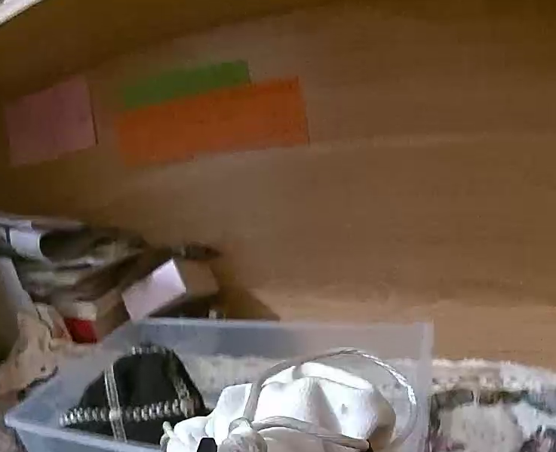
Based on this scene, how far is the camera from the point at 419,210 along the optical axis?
1.277 ft

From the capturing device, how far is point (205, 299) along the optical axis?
0.44 meters

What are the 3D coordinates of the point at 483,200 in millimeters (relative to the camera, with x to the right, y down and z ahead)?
(173, -29, 369)

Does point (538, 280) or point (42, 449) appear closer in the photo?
point (42, 449)

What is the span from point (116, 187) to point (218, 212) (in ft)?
0.38

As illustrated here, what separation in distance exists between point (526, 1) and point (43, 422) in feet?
1.57

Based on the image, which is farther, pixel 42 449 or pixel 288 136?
pixel 288 136

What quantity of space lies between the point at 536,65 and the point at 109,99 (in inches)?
15.69

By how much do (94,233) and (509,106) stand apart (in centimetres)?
40.2

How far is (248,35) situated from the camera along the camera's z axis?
39.8 centimetres

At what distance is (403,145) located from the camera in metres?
0.38

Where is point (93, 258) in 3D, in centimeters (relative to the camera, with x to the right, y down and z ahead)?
(-16.6, 2.4, 39.9)

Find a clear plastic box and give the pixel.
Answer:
(293, 336)

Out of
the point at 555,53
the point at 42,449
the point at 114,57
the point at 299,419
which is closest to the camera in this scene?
the point at 299,419

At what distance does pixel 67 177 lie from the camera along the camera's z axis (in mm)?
482

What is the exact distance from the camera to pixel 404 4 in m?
0.35

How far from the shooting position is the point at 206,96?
42.3 centimetres

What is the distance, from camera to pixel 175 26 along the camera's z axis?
1.248ft
